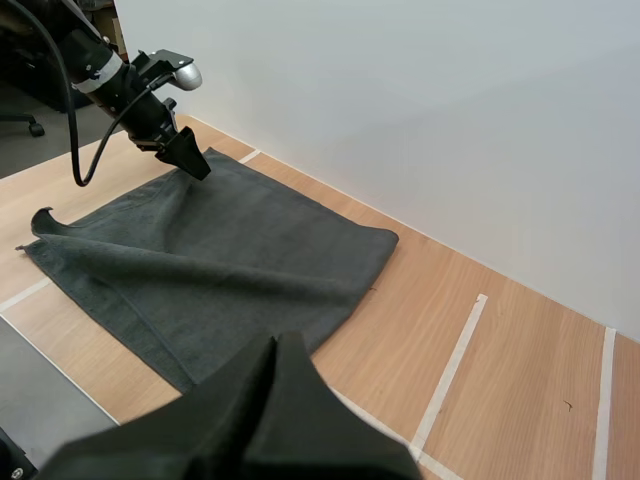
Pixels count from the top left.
Q: Point (552, 397) — depth (mm)?
A: approximately 434 millimetres
Q: Need the closer of point (574, 154) and point (170, 200) to the camera.
A: point (574, 154)
Q: Report the point-to-point distance between point (602, 443) and point (328, 78). In mm, please.
A: approximately 547 millimetres
Q: Roughly how much farther back than point (602, 443) is point (328, 78) (mm)?
A: approximately 141 millimetres
Q: What's the distance from my viewpoint to point (150, 279) (mm)?
A: approximately 467 millimetres
Q: What is the distance between the camera and point (497, 355) (mm)?
A: approximately 464 millimetres
